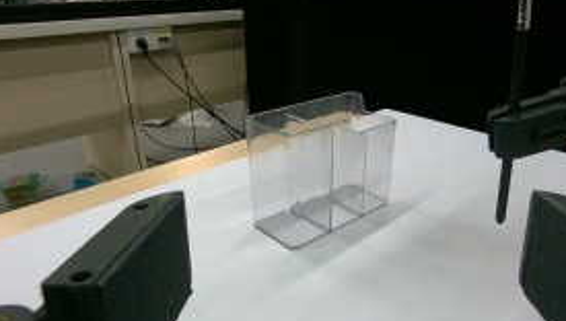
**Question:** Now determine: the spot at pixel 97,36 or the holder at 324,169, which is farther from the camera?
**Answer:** The spot at pixel 97,36

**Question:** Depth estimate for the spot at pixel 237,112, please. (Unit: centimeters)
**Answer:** 204.9 cm

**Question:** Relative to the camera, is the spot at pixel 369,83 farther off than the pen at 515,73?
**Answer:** Yes

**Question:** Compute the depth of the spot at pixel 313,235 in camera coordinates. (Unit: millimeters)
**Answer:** 381 mm

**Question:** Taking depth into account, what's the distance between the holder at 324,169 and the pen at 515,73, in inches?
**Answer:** 6.7 in

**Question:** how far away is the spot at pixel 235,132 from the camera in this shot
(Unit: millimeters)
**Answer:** 2082 mm

